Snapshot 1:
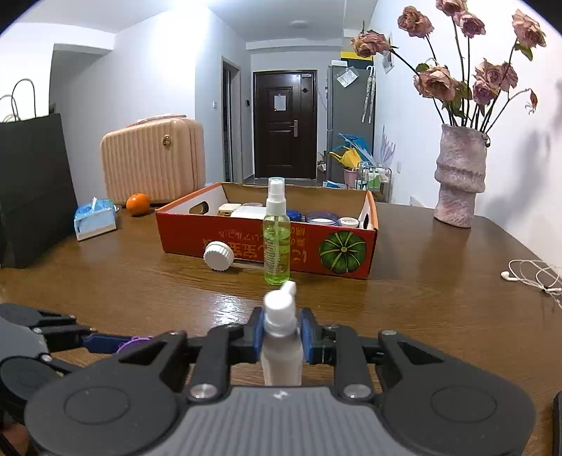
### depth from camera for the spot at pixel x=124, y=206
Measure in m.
0.695 metres

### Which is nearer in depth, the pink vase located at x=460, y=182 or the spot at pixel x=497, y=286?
the spot at pixel x=497, y=286

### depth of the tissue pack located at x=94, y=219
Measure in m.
0.479 metres

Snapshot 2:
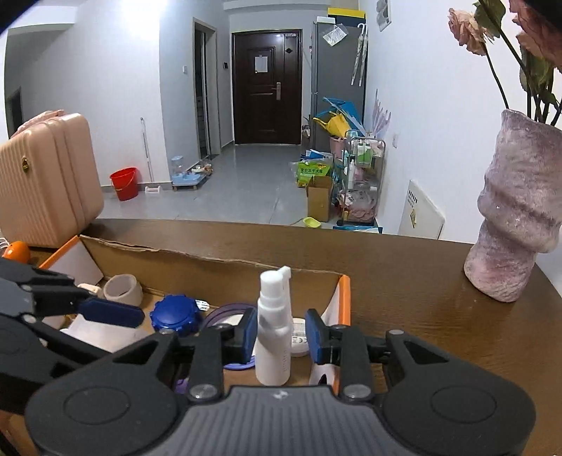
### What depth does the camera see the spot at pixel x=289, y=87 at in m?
3.771 metres

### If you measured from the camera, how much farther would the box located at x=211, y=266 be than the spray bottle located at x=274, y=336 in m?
0.079 metres

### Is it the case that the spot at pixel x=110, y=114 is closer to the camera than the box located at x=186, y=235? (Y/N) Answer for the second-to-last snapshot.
N

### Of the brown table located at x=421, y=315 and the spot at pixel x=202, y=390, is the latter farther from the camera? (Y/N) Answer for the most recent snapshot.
N

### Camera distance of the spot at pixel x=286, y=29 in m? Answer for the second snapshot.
3.135 metres

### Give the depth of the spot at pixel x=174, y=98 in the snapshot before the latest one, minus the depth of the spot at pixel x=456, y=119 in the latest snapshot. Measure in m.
1.749 metres

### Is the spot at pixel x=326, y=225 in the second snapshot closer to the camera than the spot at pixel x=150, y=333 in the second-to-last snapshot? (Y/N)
N

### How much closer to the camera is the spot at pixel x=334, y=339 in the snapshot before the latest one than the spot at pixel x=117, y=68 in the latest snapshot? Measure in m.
1.711 metres

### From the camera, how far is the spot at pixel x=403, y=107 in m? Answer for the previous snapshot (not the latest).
1.550 metres

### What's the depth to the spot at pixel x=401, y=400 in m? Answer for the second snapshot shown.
0.053 metres

